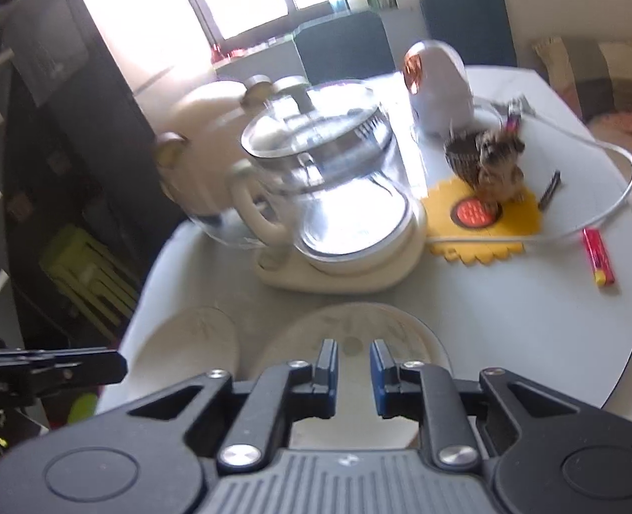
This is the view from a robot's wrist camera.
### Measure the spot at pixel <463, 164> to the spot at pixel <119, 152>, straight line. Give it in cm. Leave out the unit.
144.6

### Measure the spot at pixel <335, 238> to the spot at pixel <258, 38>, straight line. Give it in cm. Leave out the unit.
154.4

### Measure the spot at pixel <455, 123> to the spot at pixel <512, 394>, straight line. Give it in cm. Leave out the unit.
61.1

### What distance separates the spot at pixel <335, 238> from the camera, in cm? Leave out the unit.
43.1

